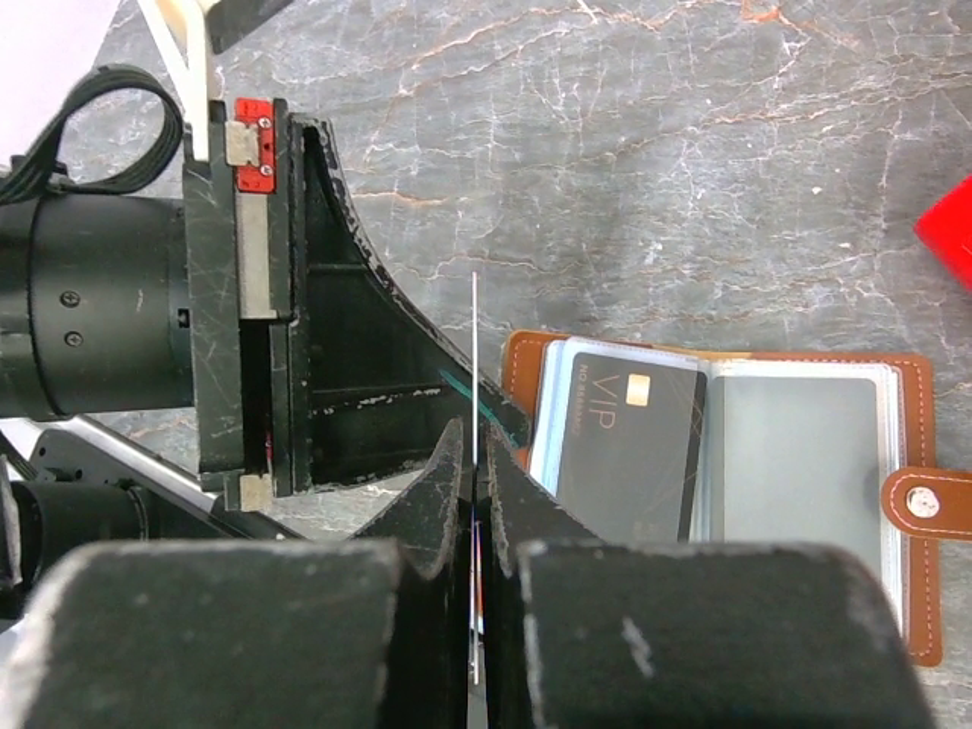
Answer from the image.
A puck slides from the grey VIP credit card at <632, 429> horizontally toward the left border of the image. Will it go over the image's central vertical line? yes
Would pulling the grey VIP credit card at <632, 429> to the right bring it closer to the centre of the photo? no
